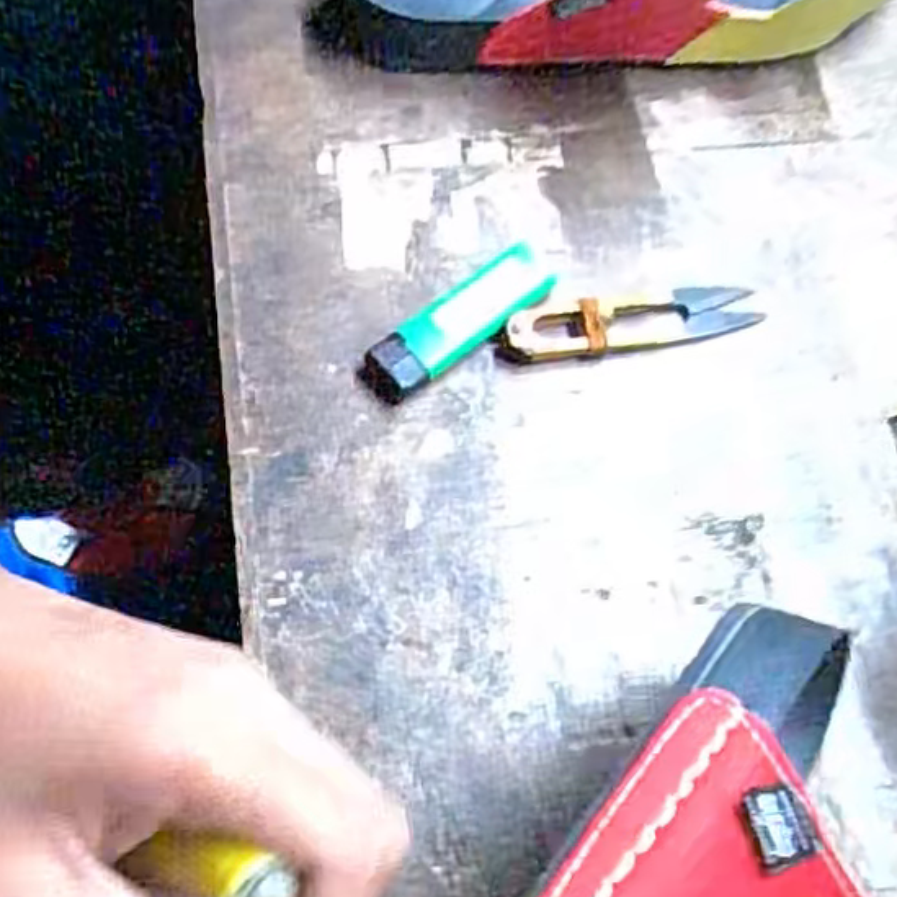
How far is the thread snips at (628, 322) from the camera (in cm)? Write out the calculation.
Opposite edges: (496, 339), (763, 311)
Physical size ~ 10.1 cm
Size in the image = sqrt((763 - 496)**2 + (339 - 311)**2) = 268 px
Focal length ~ 990 px
Depth = focal length * physical size / size in the image = 990 * 10.1 / 268 = 37.3 cm
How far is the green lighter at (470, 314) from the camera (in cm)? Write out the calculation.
Opposite edges: (368, 388), (540, 264)
Physical size ~ 8.0 cm
Size in the image = sqrt((540 - 368)**2 + (388 - 264)**2) = 212 px
Depth = focal length * physical size / size in the image = 990 * 8.0 / 212 = 37.4 cm
